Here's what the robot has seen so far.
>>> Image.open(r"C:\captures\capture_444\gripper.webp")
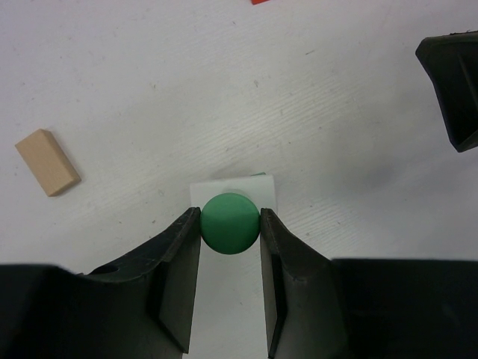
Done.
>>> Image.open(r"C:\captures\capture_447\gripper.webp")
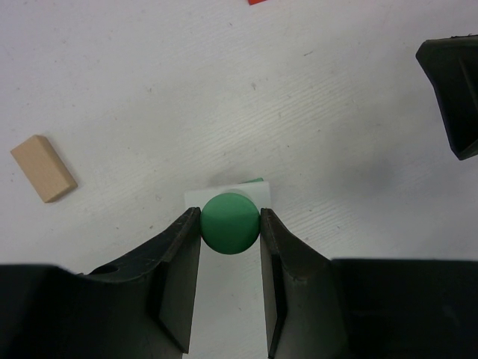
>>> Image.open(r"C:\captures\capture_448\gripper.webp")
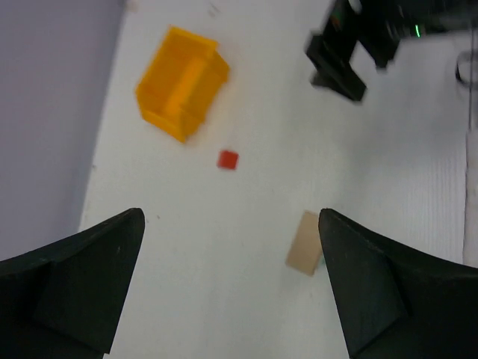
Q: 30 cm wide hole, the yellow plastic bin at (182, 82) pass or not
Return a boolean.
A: true
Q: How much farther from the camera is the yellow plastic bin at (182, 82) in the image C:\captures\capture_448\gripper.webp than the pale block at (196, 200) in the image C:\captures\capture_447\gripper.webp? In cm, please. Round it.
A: 41 cm
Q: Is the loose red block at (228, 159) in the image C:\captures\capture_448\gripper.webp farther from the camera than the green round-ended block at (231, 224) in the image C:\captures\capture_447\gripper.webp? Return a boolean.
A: true
